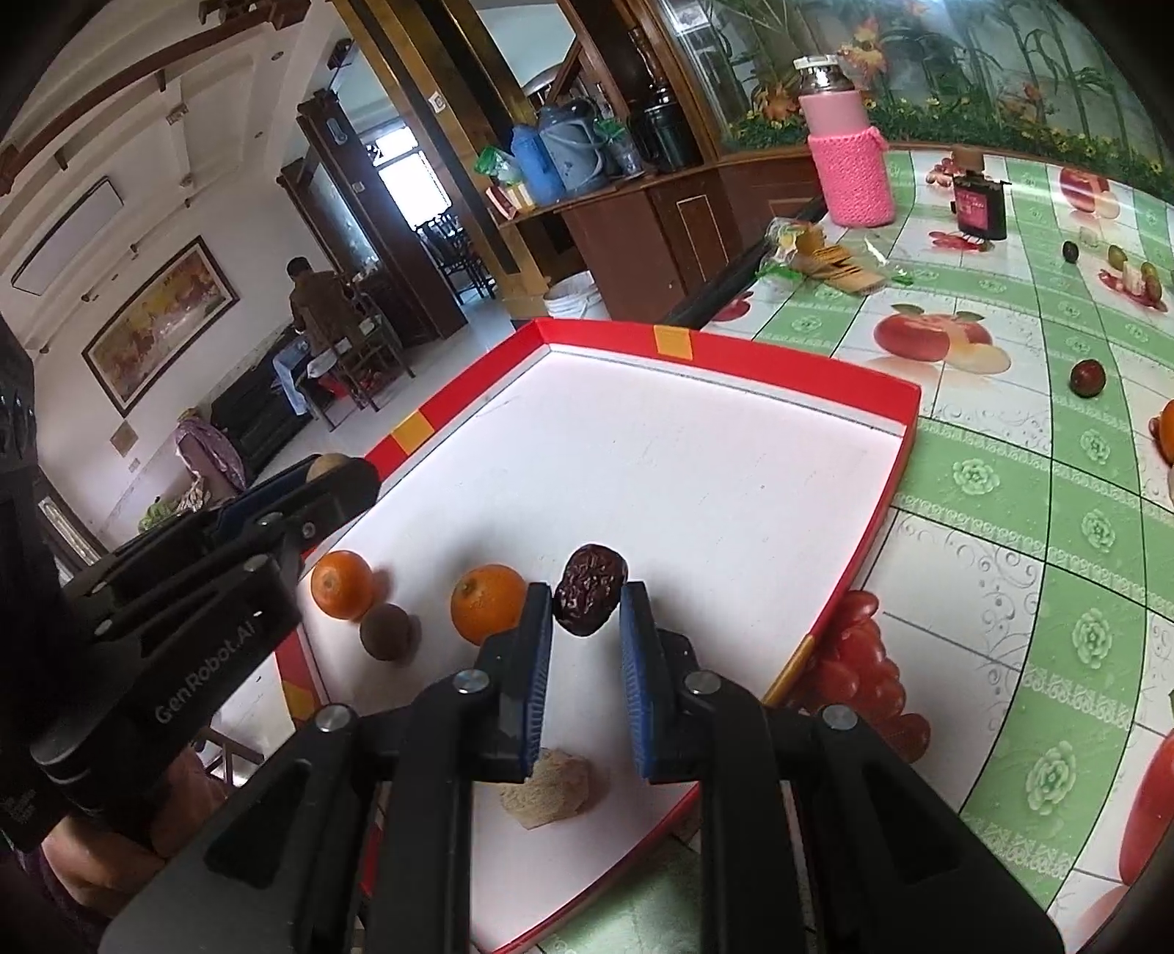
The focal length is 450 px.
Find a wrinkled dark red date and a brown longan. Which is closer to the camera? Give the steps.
Wrinkled dark red date: pixel (589, 596), depth: about 12.1 cm
Brown longan: pixel (386, 633), depth: about 17.0 cm
Compare the depths: 12.1 < 17.0
Answer: wrinkled dark red date
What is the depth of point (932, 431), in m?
0.157
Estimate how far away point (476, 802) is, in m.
0.122
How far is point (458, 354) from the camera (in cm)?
298.4
